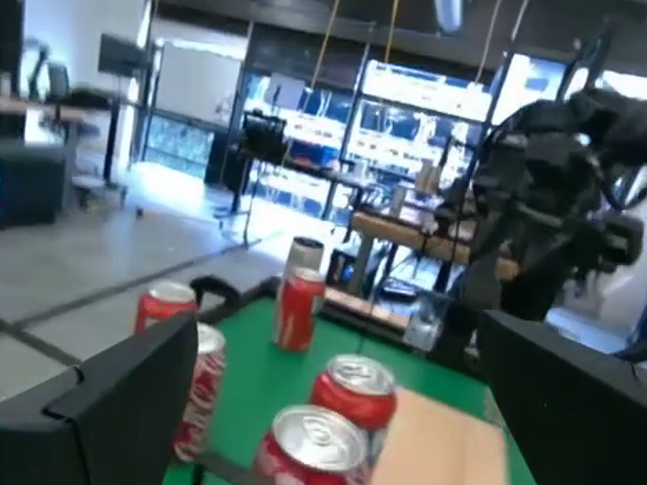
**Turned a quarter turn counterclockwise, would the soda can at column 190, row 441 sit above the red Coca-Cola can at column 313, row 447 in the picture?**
no

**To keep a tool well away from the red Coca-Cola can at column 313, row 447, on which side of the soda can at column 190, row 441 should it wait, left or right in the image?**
left

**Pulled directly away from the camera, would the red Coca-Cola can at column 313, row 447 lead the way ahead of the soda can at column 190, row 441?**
no

